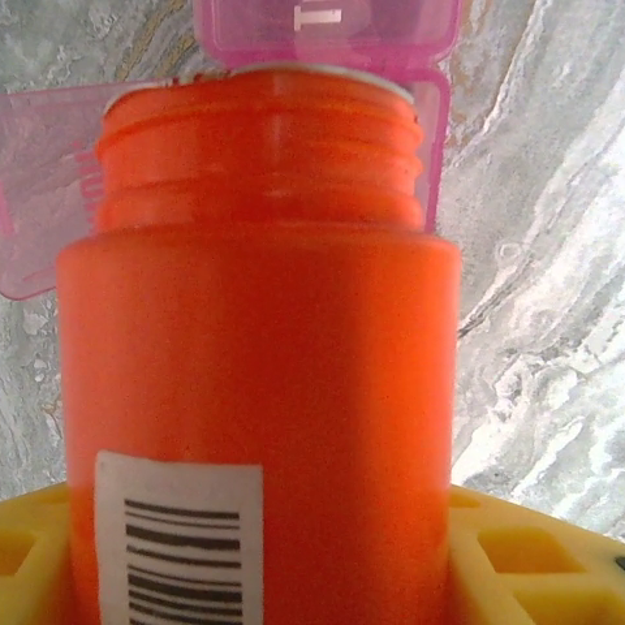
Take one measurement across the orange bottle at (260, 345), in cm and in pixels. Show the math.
Actual size ≈ 5.0 cm
Edge pixels: (63, 345), (455, 345)
Apparent size = 455 - 63 = 392 px
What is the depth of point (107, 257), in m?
0.058
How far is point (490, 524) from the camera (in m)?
0.071
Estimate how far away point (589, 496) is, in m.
0.119
